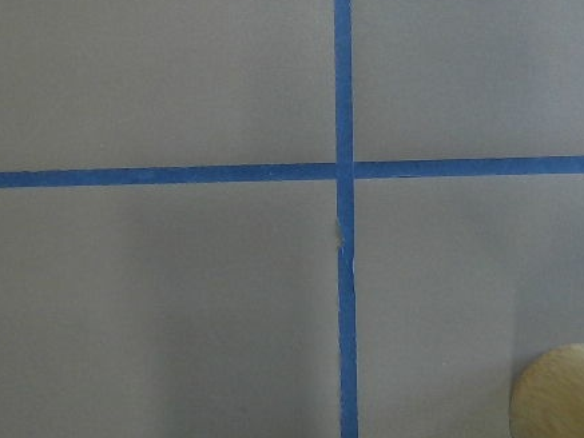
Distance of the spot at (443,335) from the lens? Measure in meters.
0.358 meters.
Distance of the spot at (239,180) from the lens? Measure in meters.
0.374 meters.
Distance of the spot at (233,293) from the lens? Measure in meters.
0.374 meters.
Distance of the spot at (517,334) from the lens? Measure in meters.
0.352 meters.
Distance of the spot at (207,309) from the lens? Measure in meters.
0.376 meters.
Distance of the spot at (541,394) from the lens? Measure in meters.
0.309 meters.
